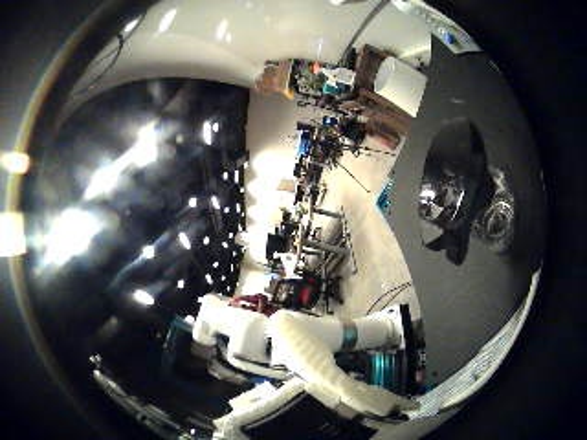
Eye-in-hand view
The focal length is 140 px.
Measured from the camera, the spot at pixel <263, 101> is 12.9 ft away.
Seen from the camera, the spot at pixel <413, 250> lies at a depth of 0.8 ft.
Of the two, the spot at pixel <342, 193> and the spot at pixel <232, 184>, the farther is the spot at pixel <232, 184>.
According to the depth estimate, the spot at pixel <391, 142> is 4.2 ft from the camera.
